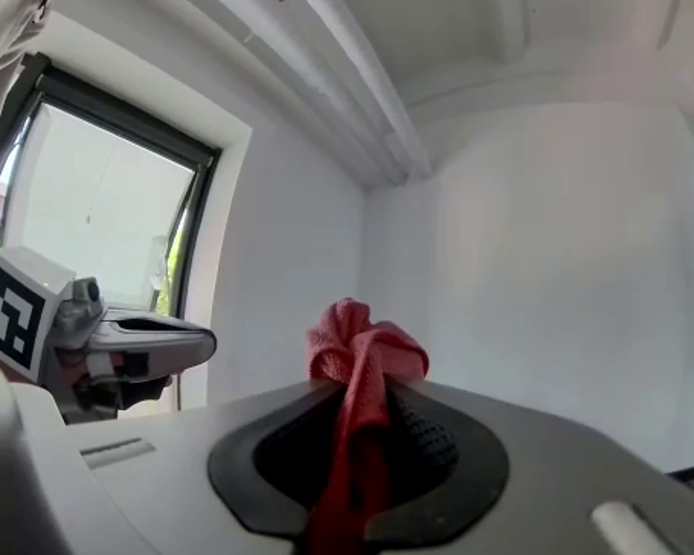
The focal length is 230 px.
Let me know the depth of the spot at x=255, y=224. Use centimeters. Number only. 88.1
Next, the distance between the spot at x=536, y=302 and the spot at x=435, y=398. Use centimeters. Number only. 128.7
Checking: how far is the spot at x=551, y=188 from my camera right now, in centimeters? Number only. 94.6
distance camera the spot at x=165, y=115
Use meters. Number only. 0.689
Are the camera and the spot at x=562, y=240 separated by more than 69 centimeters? yep
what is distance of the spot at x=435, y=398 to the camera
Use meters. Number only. 0.075
